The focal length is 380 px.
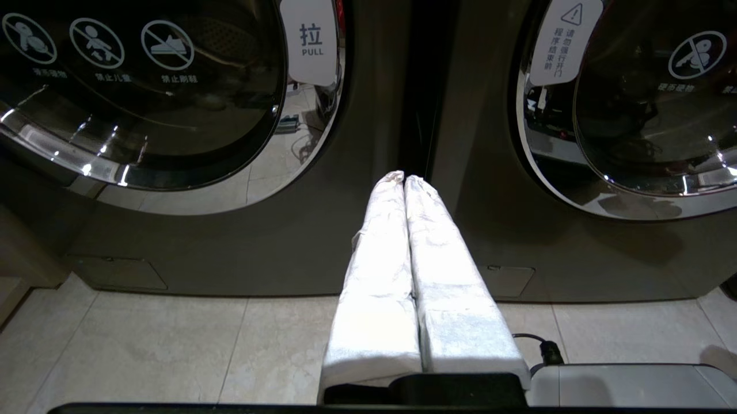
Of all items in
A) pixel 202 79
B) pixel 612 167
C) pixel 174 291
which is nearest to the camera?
pixel 202 79

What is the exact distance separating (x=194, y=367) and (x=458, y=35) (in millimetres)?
728

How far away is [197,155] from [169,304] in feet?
1.482

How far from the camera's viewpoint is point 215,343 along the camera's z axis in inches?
29.73

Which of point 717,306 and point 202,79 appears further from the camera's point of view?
point 717,306

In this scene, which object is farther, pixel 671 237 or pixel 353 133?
pixel 671 237

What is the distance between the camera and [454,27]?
41.9cm

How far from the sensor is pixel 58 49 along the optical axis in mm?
412

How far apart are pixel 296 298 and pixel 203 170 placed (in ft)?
1.303

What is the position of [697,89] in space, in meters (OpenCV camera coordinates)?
(0.389, -0.140, 0.452)

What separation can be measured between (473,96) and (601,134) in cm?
18.4

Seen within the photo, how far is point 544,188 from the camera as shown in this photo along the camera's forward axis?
0.555 meters

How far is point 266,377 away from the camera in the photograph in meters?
0.712

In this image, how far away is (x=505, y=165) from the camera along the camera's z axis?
1.756ft

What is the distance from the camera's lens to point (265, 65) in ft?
1.389

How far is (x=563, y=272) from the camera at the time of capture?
72.3 cm

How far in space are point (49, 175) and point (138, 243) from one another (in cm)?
17.7

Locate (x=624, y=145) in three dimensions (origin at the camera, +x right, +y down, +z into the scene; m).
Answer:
(0.344, -0.085, 0.513)

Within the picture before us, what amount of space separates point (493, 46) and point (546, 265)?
17.60 inches

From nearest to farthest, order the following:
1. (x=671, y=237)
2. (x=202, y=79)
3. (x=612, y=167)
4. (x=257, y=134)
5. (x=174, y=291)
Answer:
(x=202, y=79) → (x=257, y=134) → (x=612, y=167) → (x=671, y=237) → (x=174, y=291)

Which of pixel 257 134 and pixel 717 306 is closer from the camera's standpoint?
pixel 257 134

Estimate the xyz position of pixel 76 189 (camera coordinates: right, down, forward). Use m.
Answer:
(-0.430, -0.026, 0.545)

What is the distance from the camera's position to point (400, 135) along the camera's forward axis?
1.734ft
